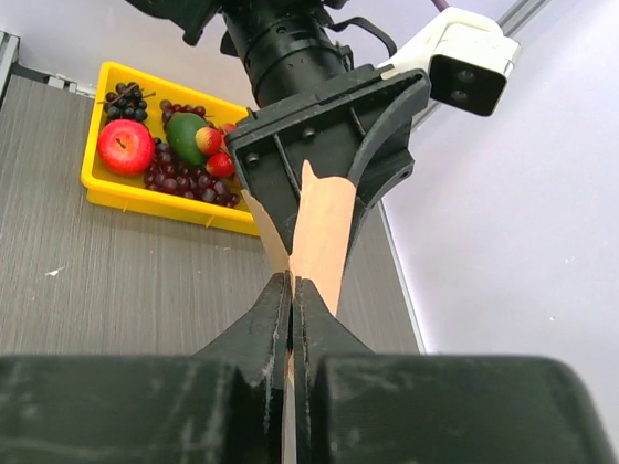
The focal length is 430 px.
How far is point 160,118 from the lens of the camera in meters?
0.72

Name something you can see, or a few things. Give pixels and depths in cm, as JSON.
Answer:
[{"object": "filter", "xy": [325, 230], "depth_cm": 18.2}]

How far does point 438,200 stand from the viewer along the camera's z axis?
2.827ft

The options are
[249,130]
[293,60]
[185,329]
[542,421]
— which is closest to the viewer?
[542,421]

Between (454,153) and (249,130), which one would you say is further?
(454,153)

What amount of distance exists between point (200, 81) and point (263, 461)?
0.81 metres

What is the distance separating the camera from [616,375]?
0.56 meters

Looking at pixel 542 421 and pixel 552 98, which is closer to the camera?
pixel 542 421

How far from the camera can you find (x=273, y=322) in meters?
0.10

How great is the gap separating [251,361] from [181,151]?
24.07 inches

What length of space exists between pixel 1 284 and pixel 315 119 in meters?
0.46

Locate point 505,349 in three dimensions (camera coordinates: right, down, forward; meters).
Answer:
(0.312, 0.187, 0.691)

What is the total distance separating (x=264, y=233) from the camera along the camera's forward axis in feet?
0.69

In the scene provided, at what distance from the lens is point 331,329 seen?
0.10 metres

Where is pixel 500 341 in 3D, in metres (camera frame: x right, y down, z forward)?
(0.308, 0.178, 0.702)

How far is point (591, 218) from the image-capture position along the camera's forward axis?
621 millimetres

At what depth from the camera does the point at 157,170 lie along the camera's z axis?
0.64 metres

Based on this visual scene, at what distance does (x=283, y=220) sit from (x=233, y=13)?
0.483ft
